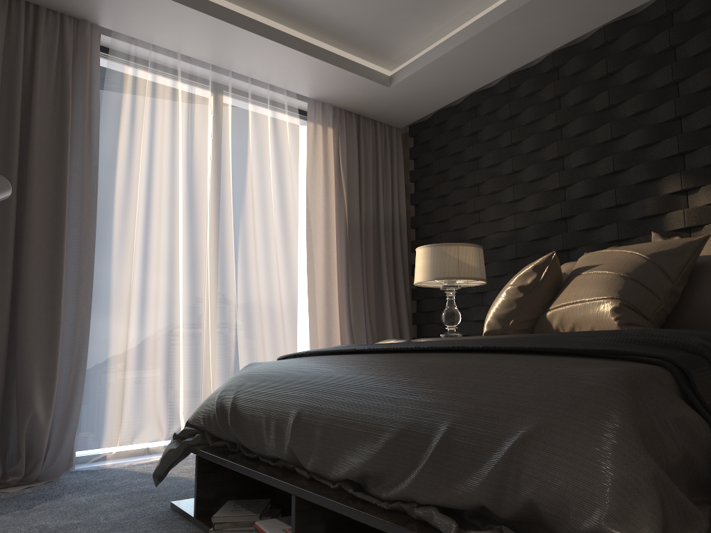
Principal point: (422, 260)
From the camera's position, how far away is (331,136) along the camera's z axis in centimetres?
472

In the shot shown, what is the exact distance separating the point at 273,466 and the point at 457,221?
2.98 meters

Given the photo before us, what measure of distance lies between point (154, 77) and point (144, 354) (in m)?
1.71

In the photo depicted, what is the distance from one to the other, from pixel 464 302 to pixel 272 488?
2382 millimetres

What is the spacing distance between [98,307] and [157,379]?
0.55 m

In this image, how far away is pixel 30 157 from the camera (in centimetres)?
315

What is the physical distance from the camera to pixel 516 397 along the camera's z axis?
44.9 inches

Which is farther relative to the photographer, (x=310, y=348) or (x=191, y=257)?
(x=310, y=348)

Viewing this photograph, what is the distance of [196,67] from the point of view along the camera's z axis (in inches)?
158

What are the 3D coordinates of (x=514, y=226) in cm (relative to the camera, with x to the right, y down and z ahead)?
(62, -23, 412)

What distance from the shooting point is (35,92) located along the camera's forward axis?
3221 millimetres

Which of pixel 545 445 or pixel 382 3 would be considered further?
pixel 382 3

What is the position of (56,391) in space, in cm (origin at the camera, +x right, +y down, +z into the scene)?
(-190, 68, 316)

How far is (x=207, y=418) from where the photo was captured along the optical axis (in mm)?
2234

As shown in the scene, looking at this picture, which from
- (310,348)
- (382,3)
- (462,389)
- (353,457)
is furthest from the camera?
(310,348)

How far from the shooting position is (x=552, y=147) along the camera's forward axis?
3.91m

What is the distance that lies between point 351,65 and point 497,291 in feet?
6.09

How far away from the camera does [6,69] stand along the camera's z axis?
3.20m

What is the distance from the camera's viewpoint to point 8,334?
9.81ft

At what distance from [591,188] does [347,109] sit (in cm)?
216

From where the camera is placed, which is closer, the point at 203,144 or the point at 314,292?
the point at 203,144

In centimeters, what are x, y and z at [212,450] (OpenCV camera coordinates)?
(-75, 68, 218)

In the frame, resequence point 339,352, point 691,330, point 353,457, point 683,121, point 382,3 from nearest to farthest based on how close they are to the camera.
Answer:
point 353,457 < point 691,330 < point 339,352 < point 683,121 < point 382,3
